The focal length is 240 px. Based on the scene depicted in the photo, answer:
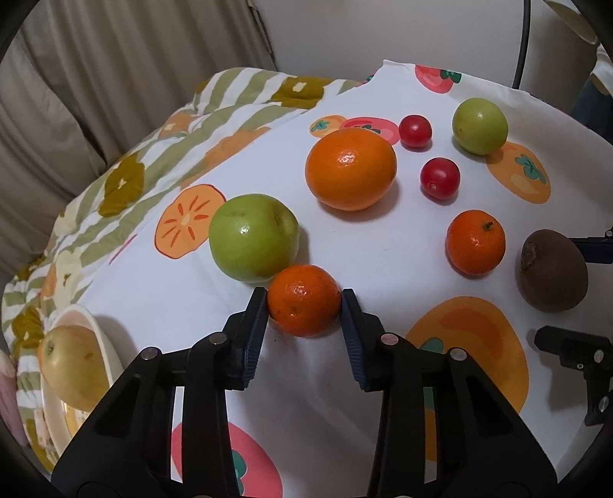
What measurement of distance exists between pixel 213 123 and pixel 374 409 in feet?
2.447

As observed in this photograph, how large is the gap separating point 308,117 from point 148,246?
22.6 cm

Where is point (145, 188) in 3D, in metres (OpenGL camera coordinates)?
(-0.481, 0.143, -0.588)

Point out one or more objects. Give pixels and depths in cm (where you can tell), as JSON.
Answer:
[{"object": "green apple", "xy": [254, 236], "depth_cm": 11.6}, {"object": "cream bowl", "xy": [98, 333]}, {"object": "yellow apple", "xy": [71, 372]}, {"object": "small mandarin", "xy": [304, 300], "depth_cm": 10.5}, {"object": "fruit-print cloth", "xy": [364, 245], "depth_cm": 14.6}]

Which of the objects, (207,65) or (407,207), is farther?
(207,65)

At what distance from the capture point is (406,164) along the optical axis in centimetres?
17.8

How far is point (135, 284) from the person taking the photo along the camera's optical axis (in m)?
0.171

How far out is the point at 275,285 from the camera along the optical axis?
0.112 m

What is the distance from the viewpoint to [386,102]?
0.242 metres

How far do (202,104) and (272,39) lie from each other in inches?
21.67

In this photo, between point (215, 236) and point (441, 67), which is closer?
point (215, 236)

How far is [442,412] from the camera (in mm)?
50

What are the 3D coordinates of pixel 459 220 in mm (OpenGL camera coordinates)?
(89, 9, -114)

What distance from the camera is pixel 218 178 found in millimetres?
222

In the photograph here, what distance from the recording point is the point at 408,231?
14.4 centimetres

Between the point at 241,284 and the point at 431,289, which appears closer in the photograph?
the point at 431,289

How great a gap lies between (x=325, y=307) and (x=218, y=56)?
52.96 inches

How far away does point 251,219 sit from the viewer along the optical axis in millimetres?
118
